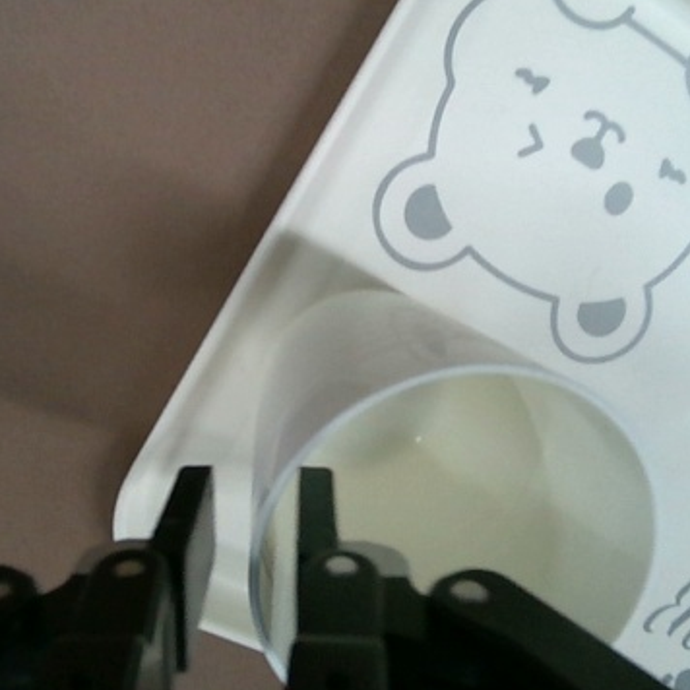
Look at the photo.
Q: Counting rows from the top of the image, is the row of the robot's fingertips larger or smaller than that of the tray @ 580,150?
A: Larger
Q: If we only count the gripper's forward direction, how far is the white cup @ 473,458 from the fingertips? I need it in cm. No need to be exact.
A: 4 centimeters
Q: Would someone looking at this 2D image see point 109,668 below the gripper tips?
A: Yes
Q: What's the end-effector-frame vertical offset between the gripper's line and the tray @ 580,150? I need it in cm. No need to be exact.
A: Up 9 centimeters
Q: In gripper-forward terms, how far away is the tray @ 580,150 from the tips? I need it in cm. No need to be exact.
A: 5 centimeters
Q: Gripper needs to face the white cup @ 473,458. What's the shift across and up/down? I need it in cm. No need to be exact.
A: Right 6 centimeters, up 0 centimeters
